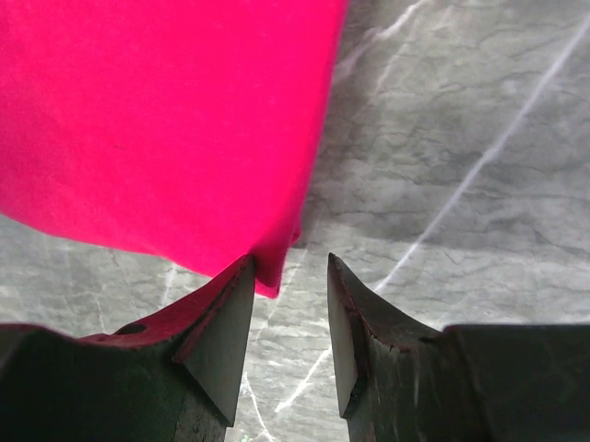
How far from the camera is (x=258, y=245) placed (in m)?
0.156

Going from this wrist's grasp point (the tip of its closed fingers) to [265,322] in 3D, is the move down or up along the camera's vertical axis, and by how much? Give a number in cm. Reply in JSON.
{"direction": "down", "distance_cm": 4.4}

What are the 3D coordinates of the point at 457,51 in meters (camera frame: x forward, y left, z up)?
(0.113, -0.049, 0.053)

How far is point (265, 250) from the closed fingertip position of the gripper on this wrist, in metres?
0.014

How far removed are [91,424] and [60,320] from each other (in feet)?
1.012

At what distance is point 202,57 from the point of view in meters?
0.120

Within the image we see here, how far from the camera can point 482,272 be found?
15.6 centimetres

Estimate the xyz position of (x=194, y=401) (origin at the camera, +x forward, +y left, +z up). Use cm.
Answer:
(7.2, 2.2, -3.6)

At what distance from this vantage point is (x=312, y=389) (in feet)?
0.810

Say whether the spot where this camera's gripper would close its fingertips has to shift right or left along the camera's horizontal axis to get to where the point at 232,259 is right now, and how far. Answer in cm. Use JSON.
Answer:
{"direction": "left", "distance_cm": 2.6}

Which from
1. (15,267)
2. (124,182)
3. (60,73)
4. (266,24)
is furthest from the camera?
(15,267)

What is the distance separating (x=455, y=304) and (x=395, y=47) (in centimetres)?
11.8

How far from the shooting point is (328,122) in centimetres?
13.7

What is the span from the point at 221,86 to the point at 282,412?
0.250 meters

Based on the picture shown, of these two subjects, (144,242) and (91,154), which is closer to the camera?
(91,154)

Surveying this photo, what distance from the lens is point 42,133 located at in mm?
154

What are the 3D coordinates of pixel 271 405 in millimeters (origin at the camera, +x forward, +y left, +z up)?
(277, 24, -143)

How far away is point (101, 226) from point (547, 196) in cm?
19.2

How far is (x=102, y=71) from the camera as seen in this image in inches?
5.18

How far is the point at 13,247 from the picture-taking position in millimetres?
249

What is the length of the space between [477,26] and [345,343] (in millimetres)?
100

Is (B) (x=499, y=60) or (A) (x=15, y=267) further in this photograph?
(A) (x=15, y=267)

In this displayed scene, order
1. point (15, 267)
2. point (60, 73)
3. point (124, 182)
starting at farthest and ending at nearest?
point (15, 267) → point (124, 182) → point (60, 73)

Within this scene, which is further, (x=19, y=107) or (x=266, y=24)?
(x=19, y=107)

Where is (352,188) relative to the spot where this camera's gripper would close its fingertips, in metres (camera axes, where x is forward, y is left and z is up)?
(0.001, -0.026, 0.031)

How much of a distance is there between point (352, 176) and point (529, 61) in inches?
2.72

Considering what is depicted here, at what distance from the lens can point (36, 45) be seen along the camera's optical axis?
13.4cm
